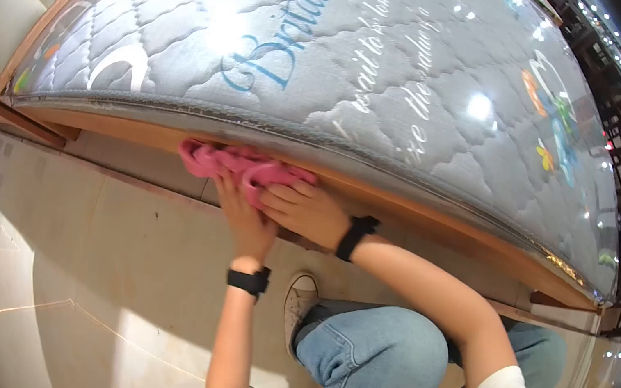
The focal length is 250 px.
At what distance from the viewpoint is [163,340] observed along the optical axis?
1.869 feet

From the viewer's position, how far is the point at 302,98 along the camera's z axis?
26.2 cm

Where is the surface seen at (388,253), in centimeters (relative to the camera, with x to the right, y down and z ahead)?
(9.6, 7.0, 29.0)

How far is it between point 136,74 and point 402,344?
0.47m

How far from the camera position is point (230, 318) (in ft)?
1.03

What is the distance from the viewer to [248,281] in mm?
338

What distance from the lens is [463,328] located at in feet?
0.72

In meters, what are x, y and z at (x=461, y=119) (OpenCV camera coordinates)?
(0.203, -0.105, 0.285)

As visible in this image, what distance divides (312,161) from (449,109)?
0.20 metres

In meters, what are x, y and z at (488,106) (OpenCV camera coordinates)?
(0.275, -0.145, 0.303)

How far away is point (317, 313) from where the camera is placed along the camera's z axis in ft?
1.63

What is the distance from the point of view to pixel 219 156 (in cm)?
29.6

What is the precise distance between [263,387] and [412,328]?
1.913 ft

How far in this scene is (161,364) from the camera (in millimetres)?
559

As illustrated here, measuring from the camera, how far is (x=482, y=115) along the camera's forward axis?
29.4cm
